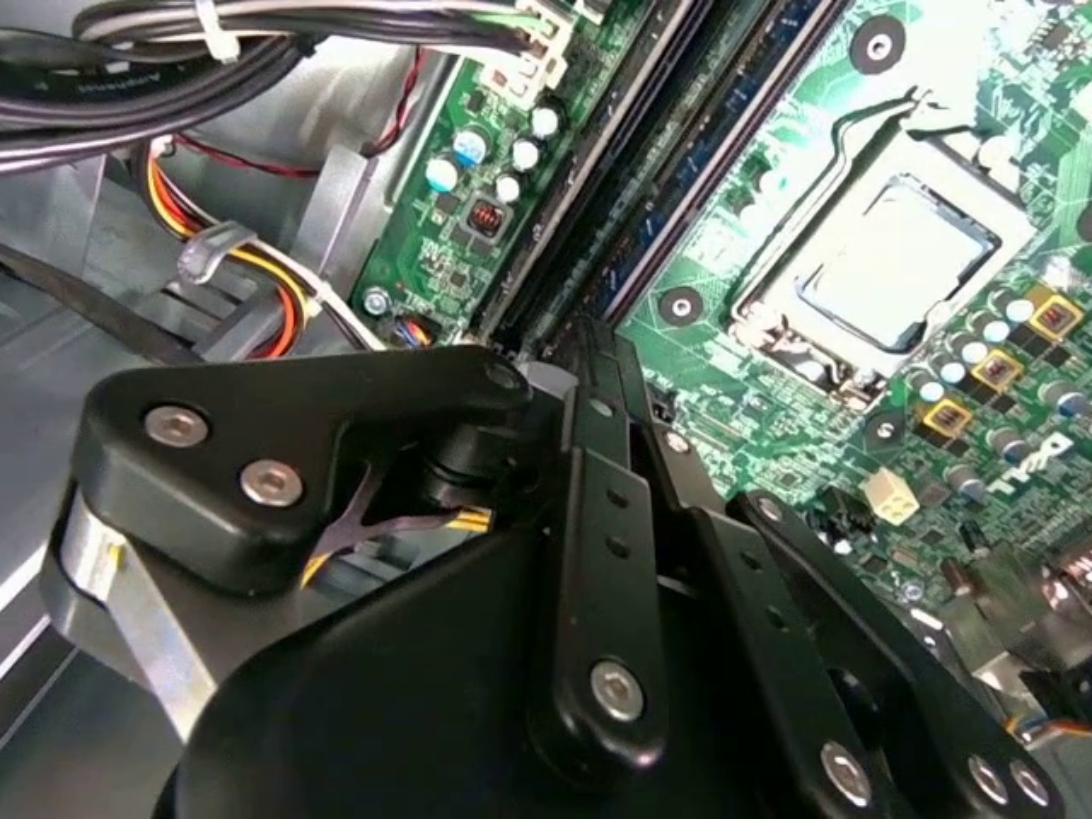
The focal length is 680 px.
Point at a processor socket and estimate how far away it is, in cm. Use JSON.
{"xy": [905, 229], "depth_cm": 16.8}
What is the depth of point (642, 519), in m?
0.094
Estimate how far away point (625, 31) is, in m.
0.154
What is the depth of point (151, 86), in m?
0.115
